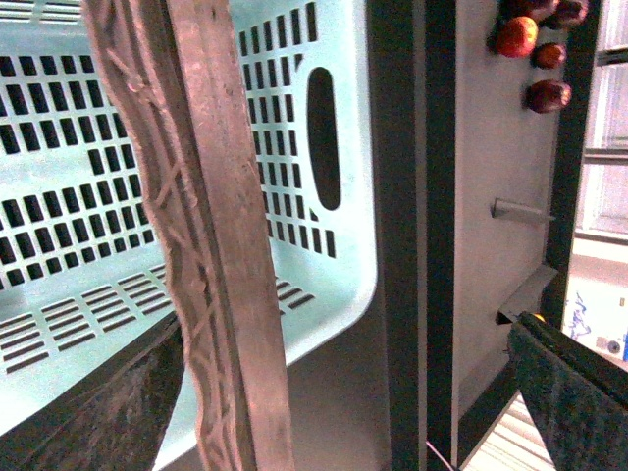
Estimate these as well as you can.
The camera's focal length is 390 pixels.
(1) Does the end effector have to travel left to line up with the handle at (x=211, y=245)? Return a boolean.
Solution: True
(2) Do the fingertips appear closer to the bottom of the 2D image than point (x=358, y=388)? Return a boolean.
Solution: False
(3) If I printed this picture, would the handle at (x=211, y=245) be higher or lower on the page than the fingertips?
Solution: Higher
